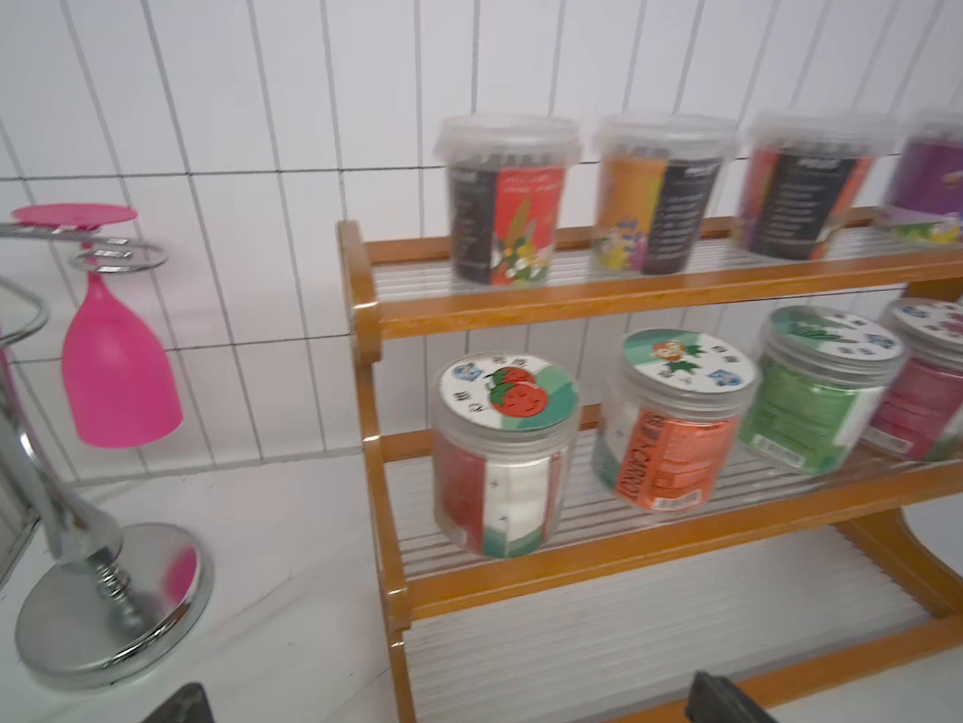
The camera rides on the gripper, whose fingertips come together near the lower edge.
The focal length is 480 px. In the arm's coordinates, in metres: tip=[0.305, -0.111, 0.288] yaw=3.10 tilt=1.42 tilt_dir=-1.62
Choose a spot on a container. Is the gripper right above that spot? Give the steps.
Container: at (507, 155)
Going straight down, the gripper lands: below the picture
Offset right in the picture ≈ 0.025 m
Offset up in the picture ≈ 0.180 m
Picture right, in the arm's axes = (cos(yaw), sin(yaw)) = (cos(3.10), sin(3.10)) = (-0.999, 0.042)
Picture up, in the arm's axes = (-sin(yaw), cos(yaw)) = (-0.042, -0.999)
Move = offset right · picture right + offset up · picture up = 0.025 · (-0.999, 0.042) + 0.180 · (-0.042, -0.999) = (-0.033, -0.179) m
Goal = tip + move = (0.305, -0.111) + (-0.033, -0.179) = (0.272, -0.290) m
Length of the move = √((-0.033)² + (-0.179)²) = 0.182 m
Lined up (within 0.02 m)? 0.182 ≥ 0.02, so no
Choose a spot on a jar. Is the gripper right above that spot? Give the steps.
Jar: at (679, 379)
Going straight down, the gripper lands: below the picture
Offset right in the picture ≈ 0.130 m
Offset up in the picture ≈ 0.181 m
Picture right, in the arm's axes = (cos(yaw), sin(yaw)) = (cos(3.10), sin(3.10)) = (-0.999, 0.042)
Picture up, in the arm's axes = (-sin(yaw), cos(yaw)) = (-0.042, -0.999)
Move = offset right · picture right + offset up · picture up = 0.130 · (-0.999, 0.042) + 0.181 · (-0.042, -0.999) = (-0.137, -0.175) m
Goal = tip + move = (0.305, -0.111) + (-0.137, -0.175) = (0.168, -0.286) m
Length of the move = √((-0.137)² + (-0.175)²) = 0.222 m
Lined up (within 0.02 m)? 0.222 ≥ 0.02, so no
